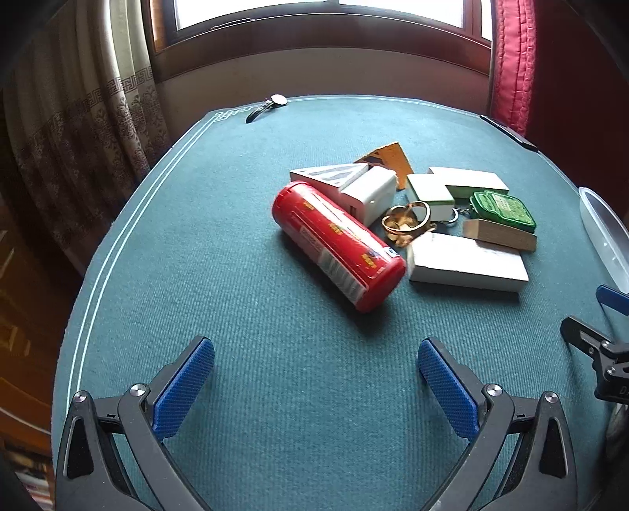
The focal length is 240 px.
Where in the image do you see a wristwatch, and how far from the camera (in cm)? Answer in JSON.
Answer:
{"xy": [270, 106], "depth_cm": 37.4}

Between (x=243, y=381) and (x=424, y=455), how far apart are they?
0.311 ft

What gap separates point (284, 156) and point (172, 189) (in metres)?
0.129

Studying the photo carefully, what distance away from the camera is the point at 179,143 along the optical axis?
323 mm

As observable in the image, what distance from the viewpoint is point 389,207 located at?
0.169 metres

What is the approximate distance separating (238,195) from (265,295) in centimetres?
10.8

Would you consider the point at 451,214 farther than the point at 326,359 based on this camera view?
Yes

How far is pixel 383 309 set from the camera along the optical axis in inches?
5.00

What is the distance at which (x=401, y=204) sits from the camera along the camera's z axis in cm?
17.7

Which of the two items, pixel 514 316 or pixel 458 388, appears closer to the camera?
pixel 458 388

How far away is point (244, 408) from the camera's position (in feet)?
0.320

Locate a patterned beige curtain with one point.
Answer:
(79, 130)

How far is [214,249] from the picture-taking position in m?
0.160

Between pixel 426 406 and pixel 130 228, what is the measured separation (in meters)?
0.274

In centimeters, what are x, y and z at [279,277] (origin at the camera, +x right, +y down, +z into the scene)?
(-2.1, 0.6, 14.3)

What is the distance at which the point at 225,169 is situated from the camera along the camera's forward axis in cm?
23.3

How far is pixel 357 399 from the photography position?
0.099 meters

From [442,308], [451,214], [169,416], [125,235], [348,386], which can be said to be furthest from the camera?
[125,235]

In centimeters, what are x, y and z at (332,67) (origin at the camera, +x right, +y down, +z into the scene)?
(4.7, -54.6, 49.6)
